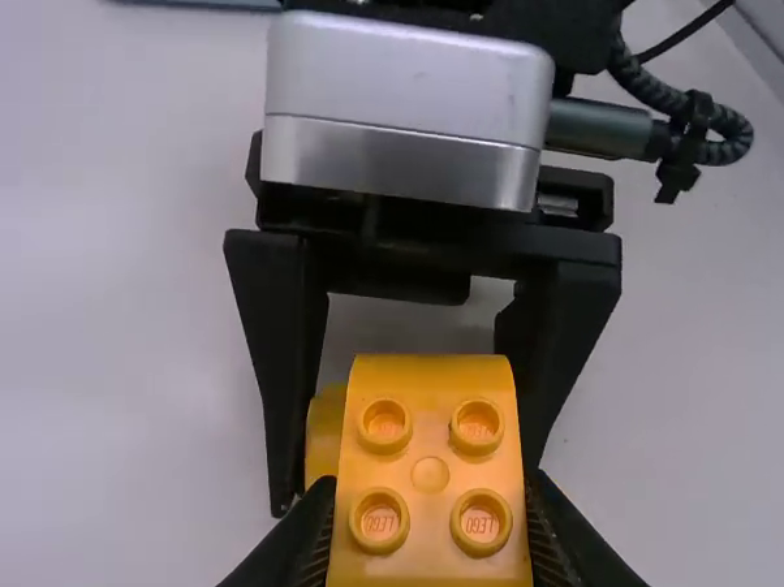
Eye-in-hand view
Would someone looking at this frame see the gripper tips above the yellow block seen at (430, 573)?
Yes

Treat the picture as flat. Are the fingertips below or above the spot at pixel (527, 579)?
Above

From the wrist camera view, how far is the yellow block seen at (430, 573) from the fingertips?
About 1.8 centimeters

